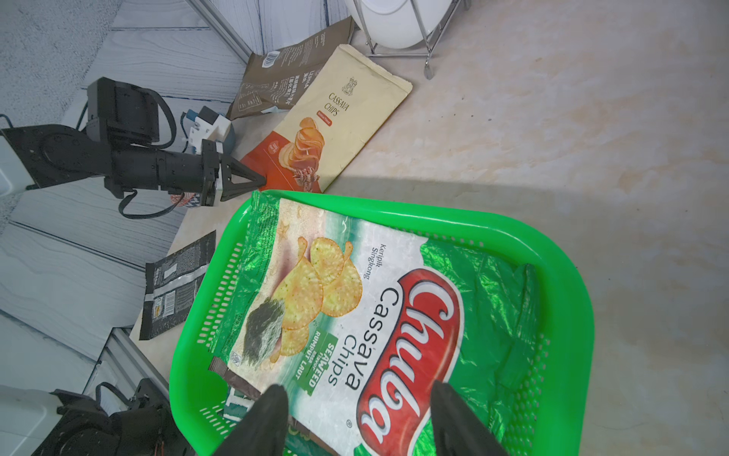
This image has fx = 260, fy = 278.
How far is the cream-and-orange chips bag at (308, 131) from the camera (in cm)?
41.9
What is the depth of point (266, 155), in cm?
47.5
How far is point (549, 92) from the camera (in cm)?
28.2
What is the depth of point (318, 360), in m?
0.236
